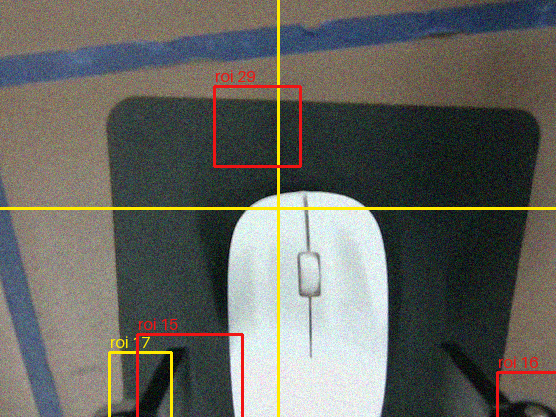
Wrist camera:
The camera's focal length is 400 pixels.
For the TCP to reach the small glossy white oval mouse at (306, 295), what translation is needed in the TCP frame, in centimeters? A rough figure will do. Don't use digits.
left: zero centimetres, up: three centimetres, back: one centimetre
